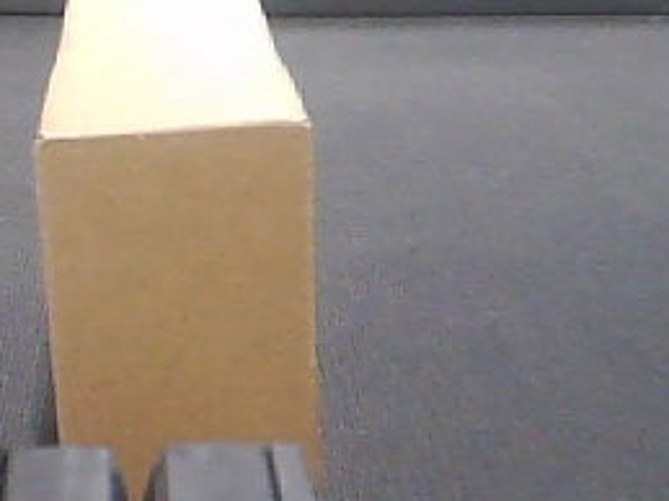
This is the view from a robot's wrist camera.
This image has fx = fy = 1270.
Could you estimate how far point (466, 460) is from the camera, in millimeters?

425 millimeters

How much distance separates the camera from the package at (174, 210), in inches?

9.7 inches

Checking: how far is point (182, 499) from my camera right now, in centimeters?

10.3 centimeters

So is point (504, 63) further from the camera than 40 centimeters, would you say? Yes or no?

Yes

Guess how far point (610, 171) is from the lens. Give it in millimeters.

685 millimeters

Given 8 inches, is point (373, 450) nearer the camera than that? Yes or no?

No

